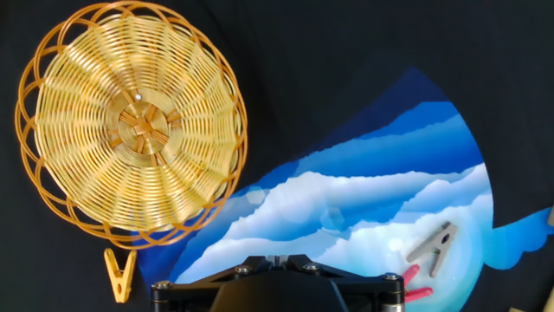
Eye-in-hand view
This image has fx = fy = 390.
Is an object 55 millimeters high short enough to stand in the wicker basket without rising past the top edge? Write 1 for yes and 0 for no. 0
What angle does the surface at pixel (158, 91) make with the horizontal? roughly 4 degrees
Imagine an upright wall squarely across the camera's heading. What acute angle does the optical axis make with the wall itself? roughly 7 degrees
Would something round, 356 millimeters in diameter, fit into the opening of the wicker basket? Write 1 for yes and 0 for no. 0
